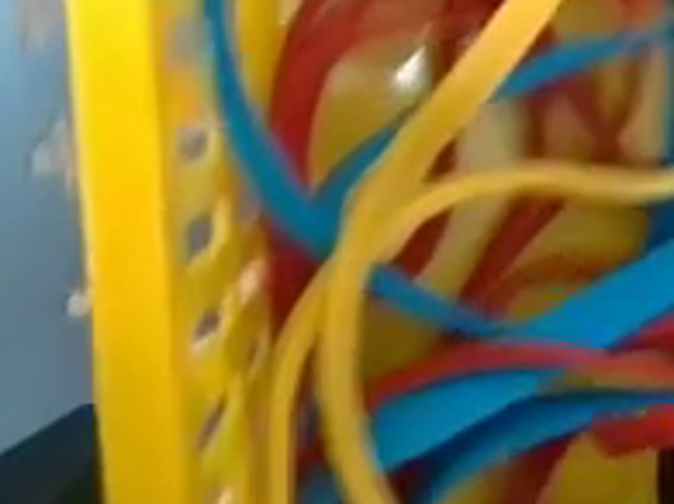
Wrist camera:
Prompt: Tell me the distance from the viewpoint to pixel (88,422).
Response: ~98mm

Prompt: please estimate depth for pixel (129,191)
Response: ~69mm

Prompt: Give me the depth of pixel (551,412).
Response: ~117mm

